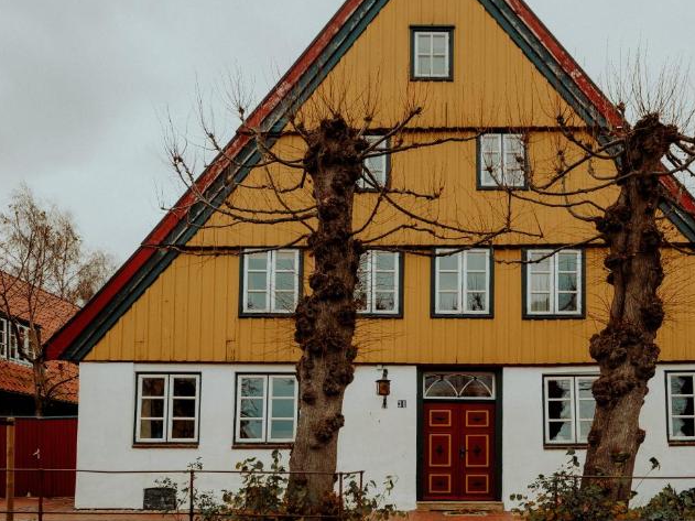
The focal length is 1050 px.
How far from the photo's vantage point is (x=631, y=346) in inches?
525

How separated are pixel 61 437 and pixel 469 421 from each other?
840cm

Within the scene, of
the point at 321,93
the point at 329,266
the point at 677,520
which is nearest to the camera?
the point at 677,520

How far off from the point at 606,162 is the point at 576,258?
1.86m

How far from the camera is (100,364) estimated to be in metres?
19.5

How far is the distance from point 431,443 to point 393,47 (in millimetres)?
7309

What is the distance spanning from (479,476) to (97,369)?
283 inches

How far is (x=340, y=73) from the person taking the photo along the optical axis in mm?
19310

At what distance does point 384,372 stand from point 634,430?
6.52m

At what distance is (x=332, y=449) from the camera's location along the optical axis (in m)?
13.2

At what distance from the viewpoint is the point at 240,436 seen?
63.5 feet

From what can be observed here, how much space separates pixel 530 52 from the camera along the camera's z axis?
62.5ft

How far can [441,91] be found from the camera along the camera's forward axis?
63.2 feet

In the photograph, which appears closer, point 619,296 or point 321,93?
point 619,296

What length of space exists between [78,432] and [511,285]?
8200 millimetres

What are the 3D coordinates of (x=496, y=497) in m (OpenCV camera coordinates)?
(2.68, 4.26, 18.94)

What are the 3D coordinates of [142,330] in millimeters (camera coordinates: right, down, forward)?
(-3690, 1268, 19465)

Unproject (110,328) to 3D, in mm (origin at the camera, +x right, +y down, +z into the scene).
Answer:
(-4267, 1227, 19511)

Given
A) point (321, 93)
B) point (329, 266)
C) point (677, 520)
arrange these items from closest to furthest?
1. point (677, 520)
2. point (329, 266)
3. point (321, 93)

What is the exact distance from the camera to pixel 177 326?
1944cm

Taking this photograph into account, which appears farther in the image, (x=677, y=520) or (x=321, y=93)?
(x=321, y=93)

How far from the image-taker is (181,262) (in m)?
19.5
